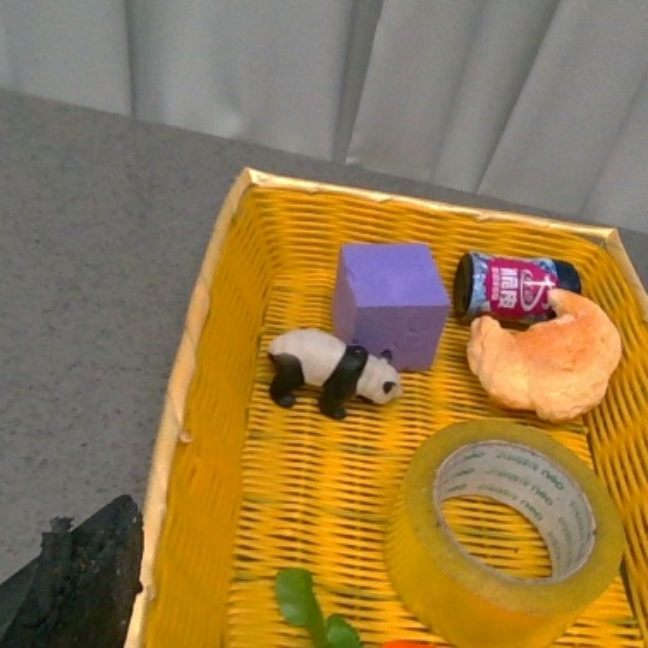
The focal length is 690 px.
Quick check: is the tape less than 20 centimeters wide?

yep

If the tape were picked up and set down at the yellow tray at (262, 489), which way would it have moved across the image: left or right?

left

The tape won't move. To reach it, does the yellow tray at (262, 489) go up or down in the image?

down

